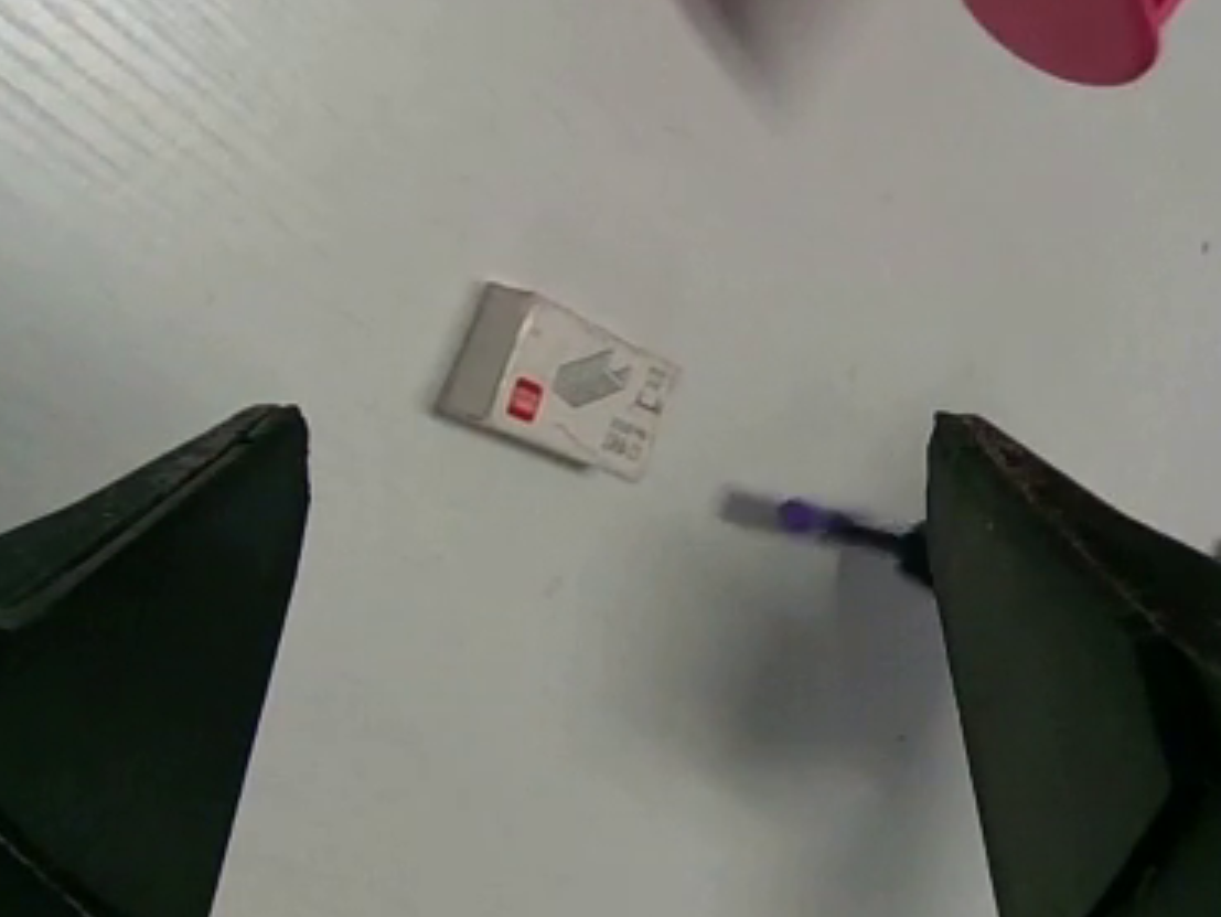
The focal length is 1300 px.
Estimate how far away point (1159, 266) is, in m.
0.538
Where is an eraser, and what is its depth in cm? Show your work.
Position in the image: (537, 379)
Endpoints: (536, 448), (582, 318)
Span in pixels = √((582 - 536)² + (448 - 318)²) = 138 px
True span ≈ 3.1 cm
Distance = focal length · true span / span in pixels = 1300 · 3.1 / 138 = 29.2 cm
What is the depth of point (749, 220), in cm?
34.6
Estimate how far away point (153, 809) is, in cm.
10.6
